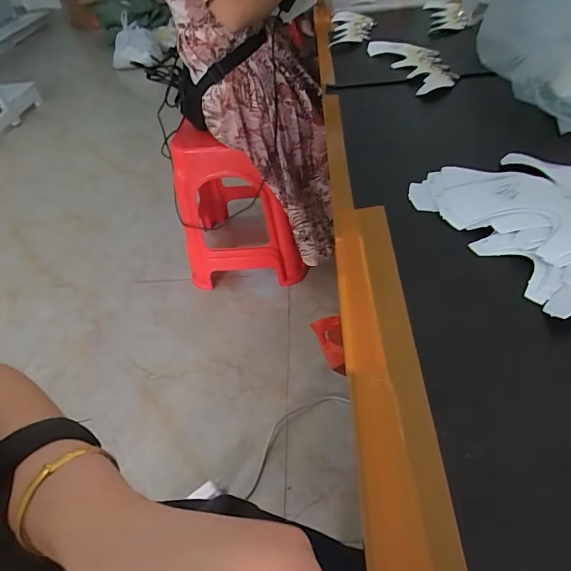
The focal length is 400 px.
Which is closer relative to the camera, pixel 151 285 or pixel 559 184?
pixel 559 184

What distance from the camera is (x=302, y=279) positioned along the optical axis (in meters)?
1.31

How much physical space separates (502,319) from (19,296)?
62.63 inches

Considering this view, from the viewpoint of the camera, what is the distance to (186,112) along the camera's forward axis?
1055mm

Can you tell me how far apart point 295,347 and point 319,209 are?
427 millimetres

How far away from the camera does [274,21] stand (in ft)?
3.07

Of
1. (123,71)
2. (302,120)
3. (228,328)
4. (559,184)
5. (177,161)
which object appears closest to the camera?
(559,184)

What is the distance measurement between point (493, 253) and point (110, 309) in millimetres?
1209

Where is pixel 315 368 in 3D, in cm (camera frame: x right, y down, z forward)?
(8.1, 22.4, 109.4)

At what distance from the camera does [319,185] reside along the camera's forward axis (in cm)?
116.0

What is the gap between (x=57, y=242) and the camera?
1.52 meters

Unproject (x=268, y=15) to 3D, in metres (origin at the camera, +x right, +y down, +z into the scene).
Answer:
(-0.039, -0.606, 0.906)

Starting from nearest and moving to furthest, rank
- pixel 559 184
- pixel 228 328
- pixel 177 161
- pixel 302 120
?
pixel 559 184 < pixel 302 120 < pixel 177 161 < pixel 228 328

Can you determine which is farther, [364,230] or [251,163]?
[251,163]

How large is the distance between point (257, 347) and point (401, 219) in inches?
33.79

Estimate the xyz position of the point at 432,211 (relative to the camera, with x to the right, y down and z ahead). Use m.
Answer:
(0.134, -0.068, 0.369)

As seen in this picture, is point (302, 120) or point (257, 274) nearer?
point (302, 120)

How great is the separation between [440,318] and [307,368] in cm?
78.0

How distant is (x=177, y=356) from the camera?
3.870 feet

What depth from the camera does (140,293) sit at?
1.32 m

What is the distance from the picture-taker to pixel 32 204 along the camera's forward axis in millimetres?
1810

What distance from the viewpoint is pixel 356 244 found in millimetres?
347

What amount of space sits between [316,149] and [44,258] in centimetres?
109.2
